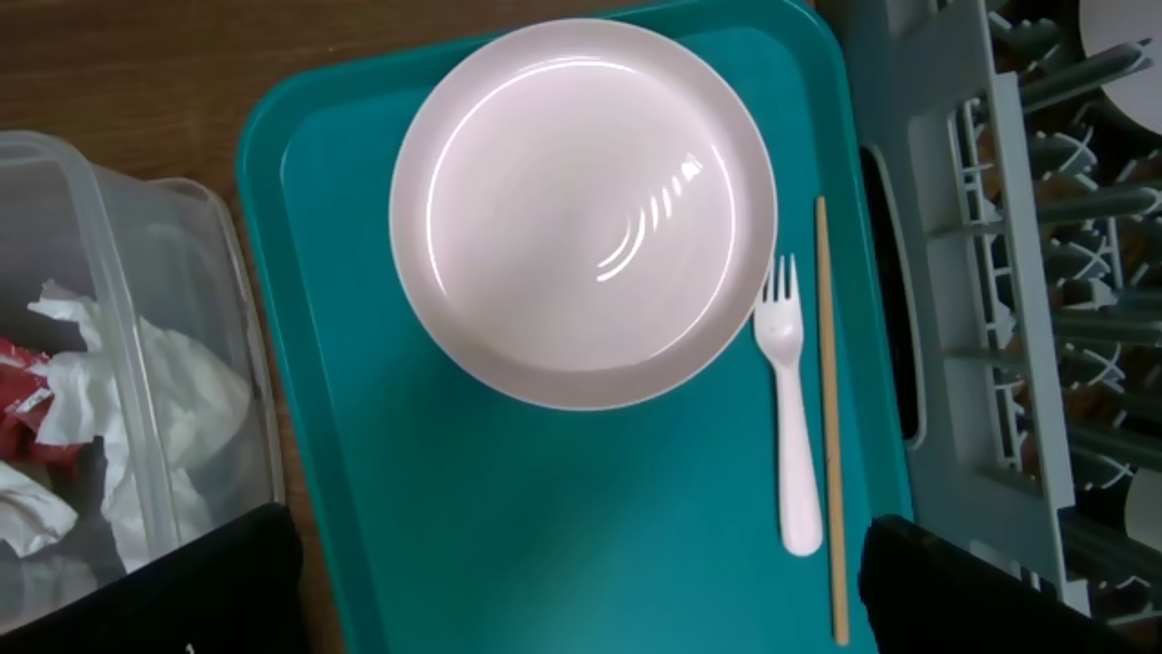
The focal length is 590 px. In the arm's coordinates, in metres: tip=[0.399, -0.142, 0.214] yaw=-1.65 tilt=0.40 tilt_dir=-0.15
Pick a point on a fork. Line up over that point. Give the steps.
Fork: pixel (790, 418)
Where the gripper would land: (569, 370)
Offset right in the image: about 0.113 m
Offset up in the image: about -0.024 m
Image right, in the arm's axes = (cos(yaw), sin(yaw)) = (cos(-1.65), sin(-1.65)) = (-0.079, -0.997)
Image up, in the arm's axes = (-sin(yaw), cos(yaw)) = (0.997, -0.079)
Move = offset right * image right + offset up * image up = 0.113 * (-0.079, -0.997) + (-0.024) * (0.997, -0.079) = (-0.033, -0.111) m
New position = tip + move = (0.399, -0.142) + (-0.033, -0.111) = (0.366, -0.253) m
Distance to move = sqrt((-0.033)^2 + (-0.111)^2) = 0.116 m
Lined up to begin with (within 0.02 m)? 0.116 >= 0.02, so no
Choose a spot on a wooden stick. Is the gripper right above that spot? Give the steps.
Wooden stick: pixel (827, 400)
Where the gripper would land: (569, 370)
Offset right in the image: about 0.135 m
Offset up in the image: about -0.016 m
Image right, in the arm's axes = (cos(yaw), sin(yaw)) = (cos(-1.65), sin(-1.65)) = (-0.079, -0.997)
Image up, in the arm's axes = (-sin(yaw), cos(yaw)) = (0.997, -0.079)
Move = offset right * image right + offset up * image up = 0.135 * (-0.079, -0.997) + (-0.016) * (0.997, -0.079) = (-0.027, -0.133) m
New position = tip + move = (0.399, -0.142) + (-0.027, -0.133) = (0.372, -0.275) m
Distance to move = sqrt((-0.027)^2 + (-0.133)^2) = 0.136 m
Lined up (within 0.02 m)? 0.136 >= 0.02, so no
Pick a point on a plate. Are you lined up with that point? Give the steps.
Plate: pixel (581, 208)
Where the gripper would land: (569, 370)
Offset right in the image: about 0.006 m
Offset up in the image: about 0.082 m
Image right, in the arm's axes = (cos(yaw), sin(yaw)) = (cos(-1.65), sin(-1.65)) = (-0.079, -0.997)
Image up, in the arm's axes = (-sin(yaw), cos(yaw)) = (0.997, -0.079)
Move = offset right * image right + offset up * image up = 0.006 * (-0.079, -0.997) + 0.082 * (0.997, -0.079) = (0.081, -0.012) m
New position = tip + move = (0.399, -0.142) + (0.081, -0.012) = (0.480, -0.154) m
Distance to move = sqrt(0.081^2 + (-0.012)^2) = 0.082 m
Lined up (within 0.02 m)? 0.082 >= 0.02, so no
